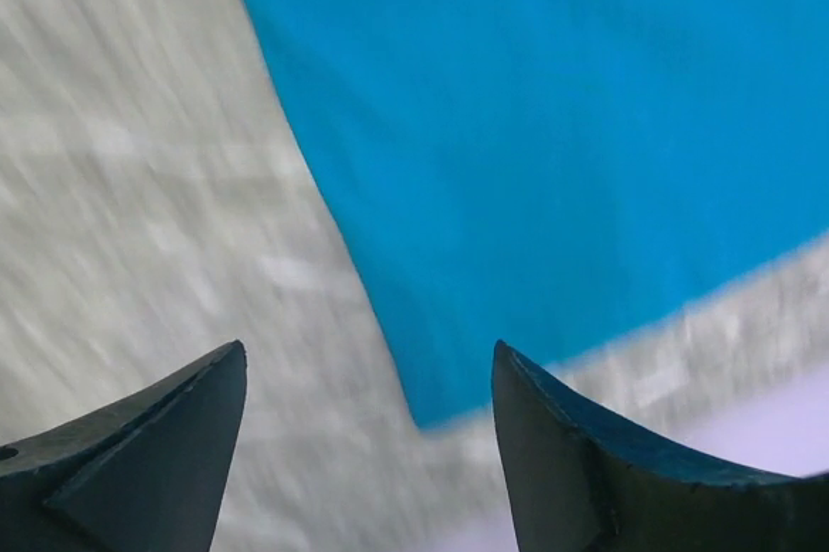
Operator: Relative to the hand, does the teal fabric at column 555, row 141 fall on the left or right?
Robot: Looks like right.
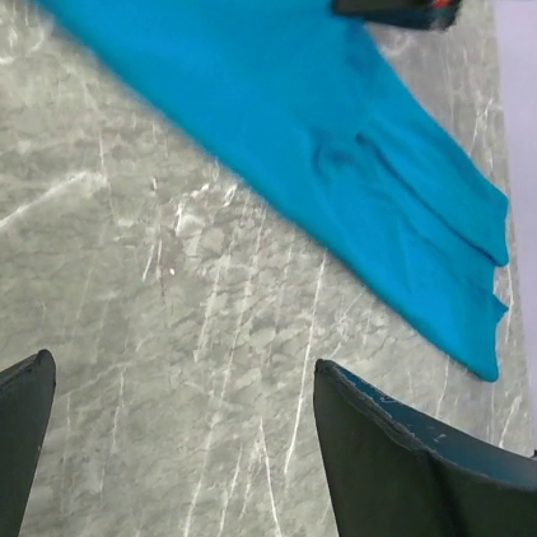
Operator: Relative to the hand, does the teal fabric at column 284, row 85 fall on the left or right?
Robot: Looks like right.
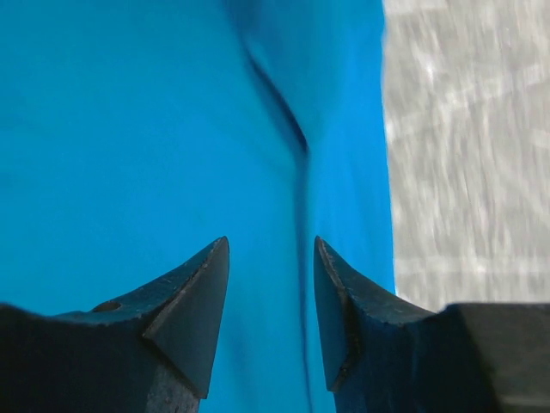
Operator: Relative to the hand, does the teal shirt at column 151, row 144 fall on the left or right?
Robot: Looks like left.
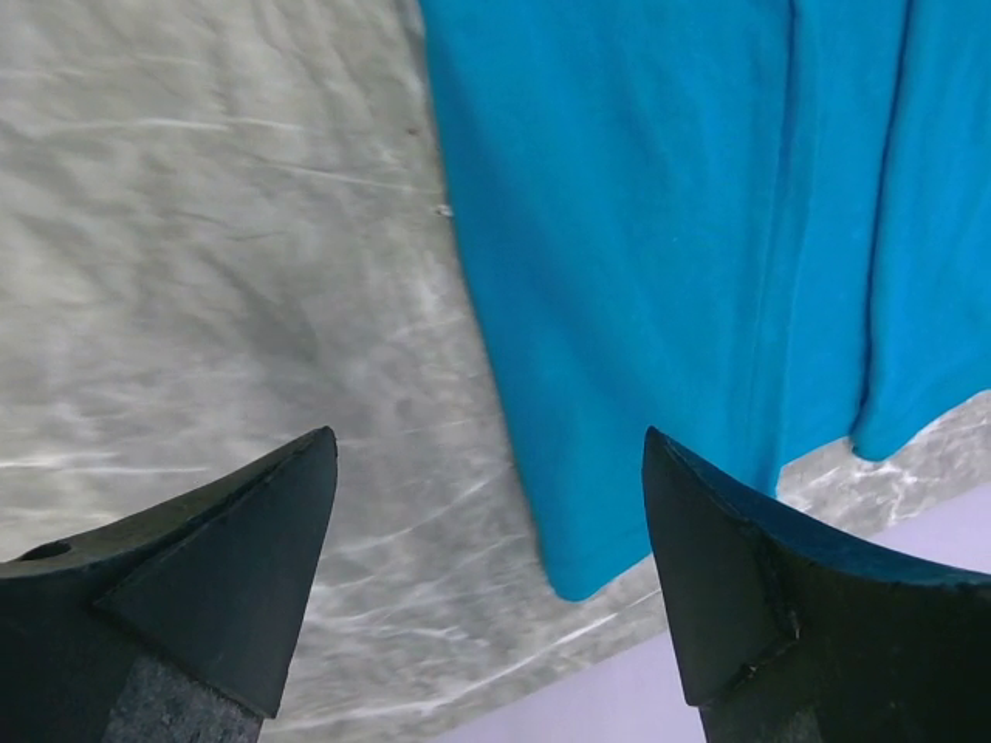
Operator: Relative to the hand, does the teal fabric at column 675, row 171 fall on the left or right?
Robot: Looks like right.
